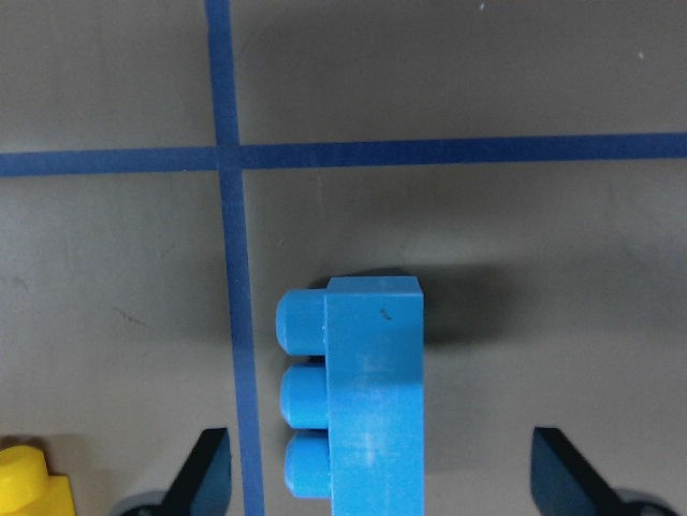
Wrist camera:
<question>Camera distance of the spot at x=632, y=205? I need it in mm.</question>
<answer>I'd say 205 mm.</answer>
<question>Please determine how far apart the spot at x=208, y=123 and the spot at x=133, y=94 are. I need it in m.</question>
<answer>My estimate is 0.033 m.</answer>
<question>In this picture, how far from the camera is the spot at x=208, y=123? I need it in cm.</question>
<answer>20.7 cm or so.</answer>
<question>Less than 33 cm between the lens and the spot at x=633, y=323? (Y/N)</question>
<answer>Y</answer>
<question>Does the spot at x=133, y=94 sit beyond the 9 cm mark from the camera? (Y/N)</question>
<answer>Y</answer>
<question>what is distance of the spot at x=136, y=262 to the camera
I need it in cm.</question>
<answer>21.9 cm.</answer>
